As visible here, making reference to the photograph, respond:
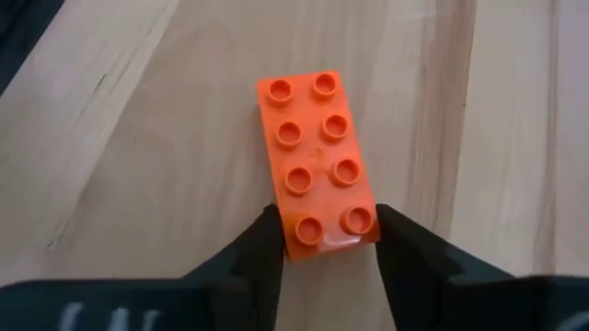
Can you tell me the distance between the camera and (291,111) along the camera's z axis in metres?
0.105

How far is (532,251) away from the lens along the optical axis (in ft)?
0.396

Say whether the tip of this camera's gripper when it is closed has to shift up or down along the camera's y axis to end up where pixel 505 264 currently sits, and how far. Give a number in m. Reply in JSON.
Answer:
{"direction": "down", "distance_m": 0.020}

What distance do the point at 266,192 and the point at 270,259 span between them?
41 mm

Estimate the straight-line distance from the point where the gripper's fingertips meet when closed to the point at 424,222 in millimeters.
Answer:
42

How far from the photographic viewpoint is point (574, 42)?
15.4 centimetres

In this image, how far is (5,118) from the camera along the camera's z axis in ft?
0.364

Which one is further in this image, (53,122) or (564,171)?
(564,171)

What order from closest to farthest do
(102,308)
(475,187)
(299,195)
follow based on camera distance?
(102,308) → (299,195) → (475,187)

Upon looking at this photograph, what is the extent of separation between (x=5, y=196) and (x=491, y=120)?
0.647ft

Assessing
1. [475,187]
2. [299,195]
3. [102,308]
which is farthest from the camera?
[475,187]

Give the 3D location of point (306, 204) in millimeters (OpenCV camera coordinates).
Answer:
(3, 12, 96)

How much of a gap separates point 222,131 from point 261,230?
0.052 metres

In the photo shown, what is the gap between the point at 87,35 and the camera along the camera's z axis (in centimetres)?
12.4

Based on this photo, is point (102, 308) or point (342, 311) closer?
point (102, 308)

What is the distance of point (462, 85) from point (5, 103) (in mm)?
191

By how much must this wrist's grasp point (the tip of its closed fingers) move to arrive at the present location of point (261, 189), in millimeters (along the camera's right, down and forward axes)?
(-24, -10, 5)

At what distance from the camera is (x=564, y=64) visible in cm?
15.0

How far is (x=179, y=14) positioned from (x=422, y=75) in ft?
0.373

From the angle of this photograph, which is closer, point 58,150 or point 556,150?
point 58,150

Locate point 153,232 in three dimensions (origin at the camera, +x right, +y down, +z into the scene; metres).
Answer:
(-0.051, 0.023, 0.106)

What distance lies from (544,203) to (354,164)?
0.094 metres

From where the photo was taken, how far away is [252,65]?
0.422ft

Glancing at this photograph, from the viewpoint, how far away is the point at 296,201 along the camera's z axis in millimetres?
96

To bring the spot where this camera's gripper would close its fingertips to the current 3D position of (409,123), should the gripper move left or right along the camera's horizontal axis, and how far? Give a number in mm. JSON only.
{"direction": "right", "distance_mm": 39}

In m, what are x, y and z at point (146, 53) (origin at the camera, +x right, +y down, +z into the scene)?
(-0.063, -0.048, 0.125)

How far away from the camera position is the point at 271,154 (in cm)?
10.0
